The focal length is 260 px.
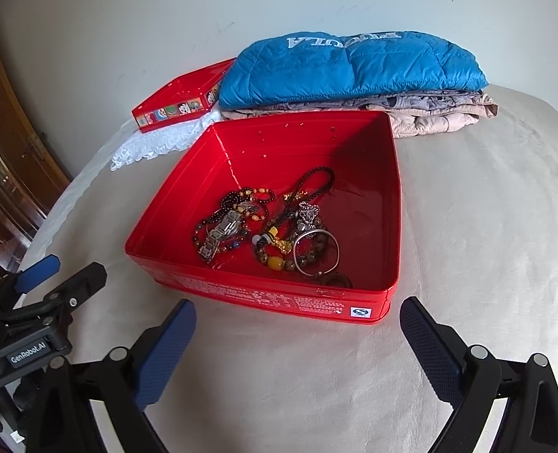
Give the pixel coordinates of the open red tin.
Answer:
(395, 235)

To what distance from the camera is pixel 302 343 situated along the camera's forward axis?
7.58 inches

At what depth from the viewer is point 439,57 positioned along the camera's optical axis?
0.280 m

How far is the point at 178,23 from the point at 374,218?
0.751 meters

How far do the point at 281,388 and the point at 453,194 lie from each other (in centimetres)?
27.2

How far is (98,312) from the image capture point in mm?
263

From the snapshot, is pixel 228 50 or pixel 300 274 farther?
pixel 228 50

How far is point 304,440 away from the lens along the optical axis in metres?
0.140

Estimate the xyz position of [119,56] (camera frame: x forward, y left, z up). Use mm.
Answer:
(607, 573, 591)

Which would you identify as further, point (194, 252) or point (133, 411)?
point (194, 252)

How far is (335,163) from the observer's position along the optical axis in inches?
12.66

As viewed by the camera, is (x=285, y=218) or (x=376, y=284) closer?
(x=376, y=284)

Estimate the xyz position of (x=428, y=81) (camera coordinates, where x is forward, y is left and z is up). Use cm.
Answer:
(28.4, -21.7, 21.7)

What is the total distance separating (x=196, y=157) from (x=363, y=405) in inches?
13.19

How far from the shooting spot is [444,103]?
0.306 metres

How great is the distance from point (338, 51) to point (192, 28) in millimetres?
477

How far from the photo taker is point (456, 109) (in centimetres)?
30.2

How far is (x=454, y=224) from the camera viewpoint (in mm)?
220
